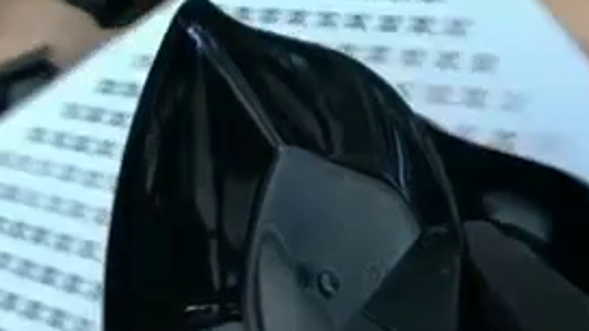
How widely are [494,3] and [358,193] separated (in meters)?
0.098

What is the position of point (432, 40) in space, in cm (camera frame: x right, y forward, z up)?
(4.2, 20.9, 3.8)

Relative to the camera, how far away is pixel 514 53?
0.194m

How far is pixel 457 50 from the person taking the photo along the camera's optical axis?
203 millimetres

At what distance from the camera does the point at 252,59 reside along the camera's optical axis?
154 mm

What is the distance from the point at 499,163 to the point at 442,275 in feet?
0.241

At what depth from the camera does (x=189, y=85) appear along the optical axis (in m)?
0.159

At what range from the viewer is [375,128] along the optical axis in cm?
13.8

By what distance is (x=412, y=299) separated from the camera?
3.04 inches

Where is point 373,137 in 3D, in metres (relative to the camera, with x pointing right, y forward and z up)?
(0.016, 0.138, 0.006)

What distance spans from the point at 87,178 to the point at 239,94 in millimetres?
116

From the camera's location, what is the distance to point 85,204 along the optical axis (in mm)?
247

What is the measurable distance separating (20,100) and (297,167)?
44.0 centimetres

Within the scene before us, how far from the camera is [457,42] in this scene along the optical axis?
0.204 m

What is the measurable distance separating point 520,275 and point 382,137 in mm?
59

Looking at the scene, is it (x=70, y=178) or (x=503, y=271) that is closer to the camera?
(x=503, y=271)

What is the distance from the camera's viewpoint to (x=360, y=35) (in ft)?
0.730

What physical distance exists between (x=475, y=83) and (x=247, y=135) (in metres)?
0.078

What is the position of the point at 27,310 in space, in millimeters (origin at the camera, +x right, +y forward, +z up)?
(-85, 240, -46)
